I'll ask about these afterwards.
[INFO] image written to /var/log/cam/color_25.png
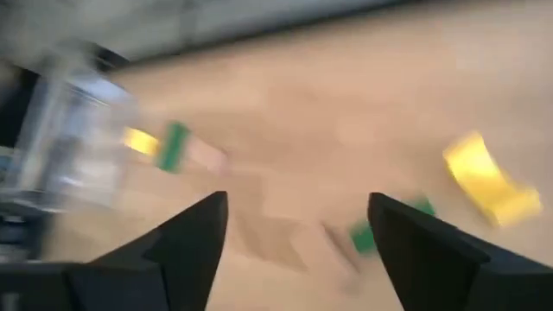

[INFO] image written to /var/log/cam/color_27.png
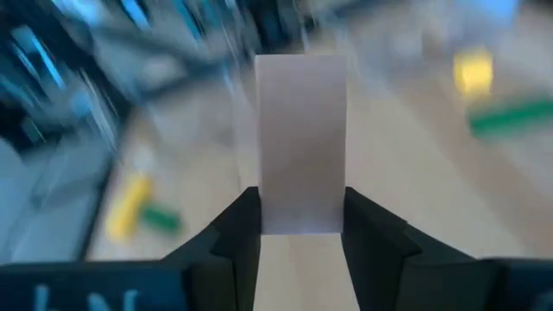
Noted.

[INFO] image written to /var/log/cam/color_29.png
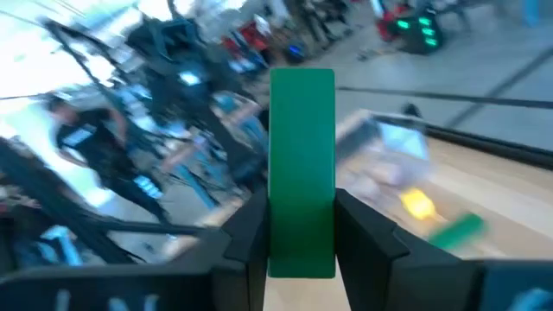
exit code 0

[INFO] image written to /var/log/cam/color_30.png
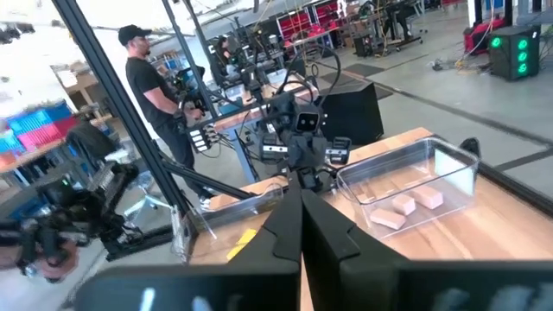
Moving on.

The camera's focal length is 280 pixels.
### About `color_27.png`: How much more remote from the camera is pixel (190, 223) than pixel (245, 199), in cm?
26.0

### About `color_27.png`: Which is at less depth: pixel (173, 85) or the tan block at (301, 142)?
tan block at (301, 142)

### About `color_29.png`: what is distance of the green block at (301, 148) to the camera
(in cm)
9.7

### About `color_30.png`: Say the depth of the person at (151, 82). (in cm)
192.0

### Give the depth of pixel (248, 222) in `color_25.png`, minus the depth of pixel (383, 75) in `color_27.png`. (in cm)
-7.9

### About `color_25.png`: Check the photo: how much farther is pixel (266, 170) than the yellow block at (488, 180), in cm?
12.6

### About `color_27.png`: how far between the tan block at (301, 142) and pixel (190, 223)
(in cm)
30.1

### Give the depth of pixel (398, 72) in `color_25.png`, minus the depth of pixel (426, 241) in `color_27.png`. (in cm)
21.1

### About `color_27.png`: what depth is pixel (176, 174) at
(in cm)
42.3

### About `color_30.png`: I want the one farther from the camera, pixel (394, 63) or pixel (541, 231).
pixel (394, 63)

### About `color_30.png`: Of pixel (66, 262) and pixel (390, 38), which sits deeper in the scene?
pixel (390, 38)

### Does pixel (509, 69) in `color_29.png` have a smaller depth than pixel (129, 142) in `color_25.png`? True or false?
false

